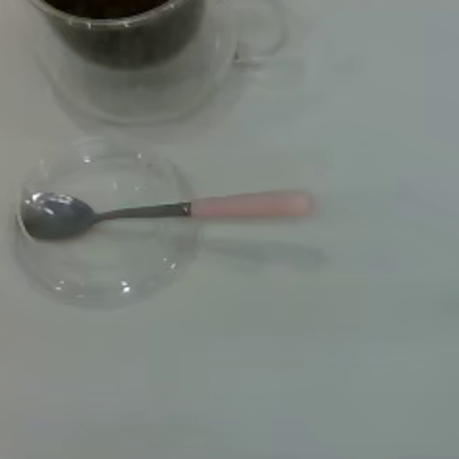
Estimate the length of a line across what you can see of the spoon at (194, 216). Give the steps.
Real size ≈ 13.2 cm
Endpoints: (20, 216), (299, 216)
Size in pixels = 299 − 20 = 279 px
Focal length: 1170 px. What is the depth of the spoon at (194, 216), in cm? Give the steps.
Depth = focal length × real size / size in pixels = 1170 × 13.2 / 279 = 55.4 cm
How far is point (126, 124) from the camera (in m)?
0.586
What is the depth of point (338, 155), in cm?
57.8
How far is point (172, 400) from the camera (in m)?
0.514
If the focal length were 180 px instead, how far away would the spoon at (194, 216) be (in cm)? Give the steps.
Depth = focal length × real size / size in pixels = 180 × 13.2 / 279 = 8.5 cm
